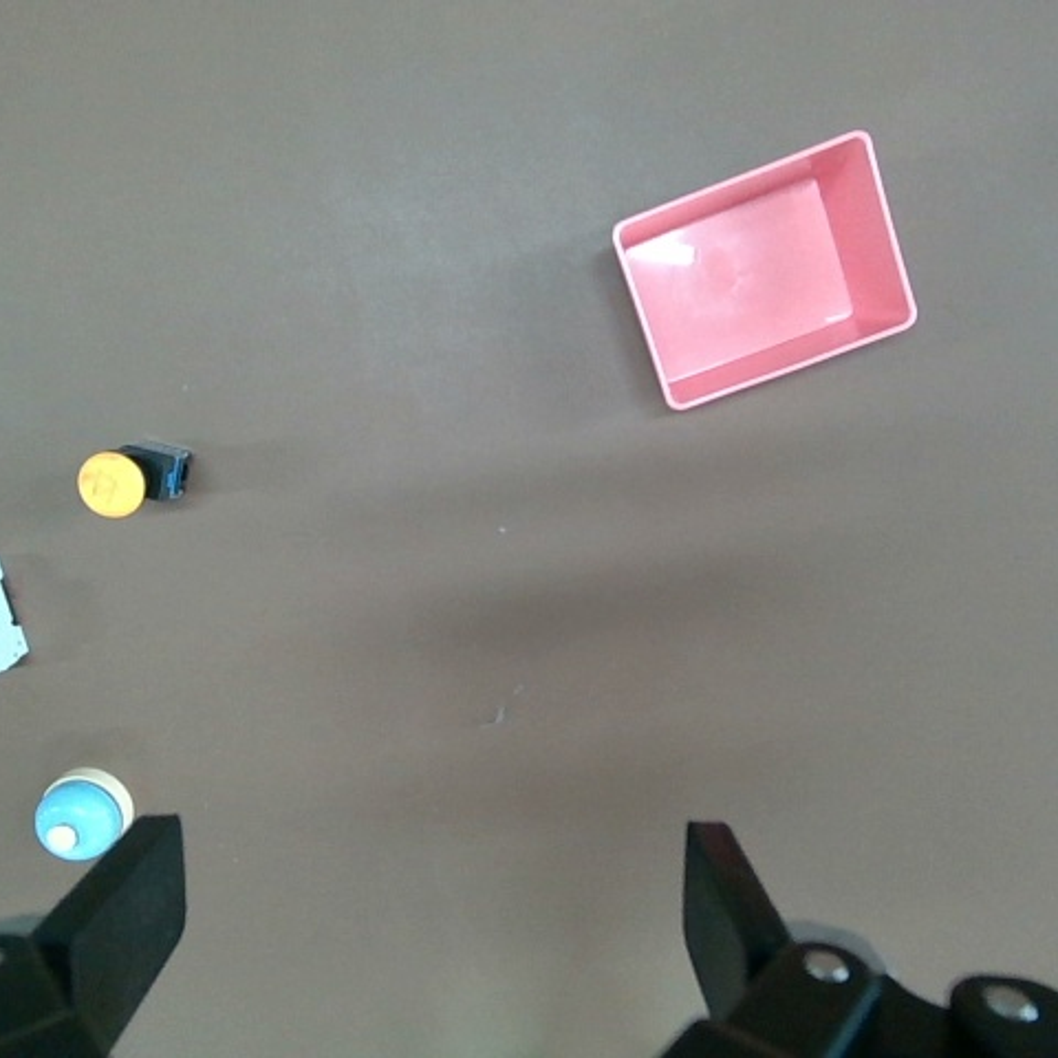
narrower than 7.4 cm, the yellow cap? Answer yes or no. Yes.
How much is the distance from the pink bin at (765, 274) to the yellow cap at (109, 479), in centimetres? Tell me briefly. Approximately 41.5 cm.
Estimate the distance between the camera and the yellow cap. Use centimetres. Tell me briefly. That's 49.4 cm.
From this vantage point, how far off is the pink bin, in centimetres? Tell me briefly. Roughly 53.0 cm.
